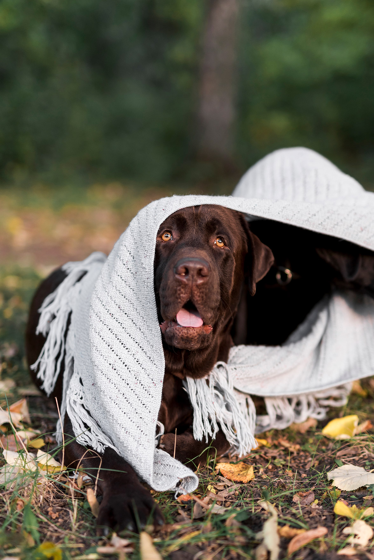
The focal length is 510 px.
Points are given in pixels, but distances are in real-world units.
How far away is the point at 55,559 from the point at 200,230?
146 centimetres

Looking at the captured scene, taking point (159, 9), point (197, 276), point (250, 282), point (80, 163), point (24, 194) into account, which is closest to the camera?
point (197, 276)

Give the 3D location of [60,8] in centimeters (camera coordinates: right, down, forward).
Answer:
(-329, -709, 1323)

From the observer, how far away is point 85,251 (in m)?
6.38

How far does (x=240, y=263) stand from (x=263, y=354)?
23.4 inches

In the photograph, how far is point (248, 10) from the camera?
16844mm

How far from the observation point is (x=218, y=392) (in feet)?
8.46

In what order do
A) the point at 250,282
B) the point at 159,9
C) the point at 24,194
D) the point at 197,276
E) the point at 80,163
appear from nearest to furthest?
the point at 197,276 < the point at 250,282 < the point at 24,194 < the point at 80,163 < the point at 159,9

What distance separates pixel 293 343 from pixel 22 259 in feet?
12.7

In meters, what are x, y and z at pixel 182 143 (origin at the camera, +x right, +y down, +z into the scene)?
(-0.13, -3.71, 13.80)

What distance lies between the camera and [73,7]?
1498 cm

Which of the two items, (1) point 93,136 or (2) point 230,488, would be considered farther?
(1) point 93,136

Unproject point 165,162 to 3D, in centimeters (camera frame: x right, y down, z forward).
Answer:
(-55, -305, 1317)

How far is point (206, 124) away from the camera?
10492 mm

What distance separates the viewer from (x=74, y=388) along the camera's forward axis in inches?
91.5

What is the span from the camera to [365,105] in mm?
14555

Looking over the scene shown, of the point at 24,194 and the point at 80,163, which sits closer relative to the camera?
the point at 24,194

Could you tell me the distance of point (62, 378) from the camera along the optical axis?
267cm

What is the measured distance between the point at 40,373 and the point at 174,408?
0.77 m

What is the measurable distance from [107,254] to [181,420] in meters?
3.89

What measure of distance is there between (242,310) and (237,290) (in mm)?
628

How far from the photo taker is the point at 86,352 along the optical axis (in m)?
2.37

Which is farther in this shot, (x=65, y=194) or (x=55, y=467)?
(x=65, y=194)
